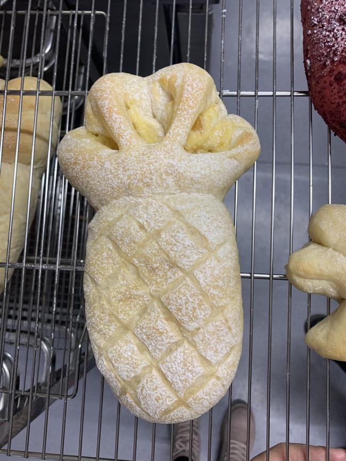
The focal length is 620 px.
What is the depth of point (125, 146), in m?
0.35
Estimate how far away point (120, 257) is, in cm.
35.7
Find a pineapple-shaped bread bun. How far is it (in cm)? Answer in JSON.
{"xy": [162, 239], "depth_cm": 34.7}
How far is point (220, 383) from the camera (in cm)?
34.4
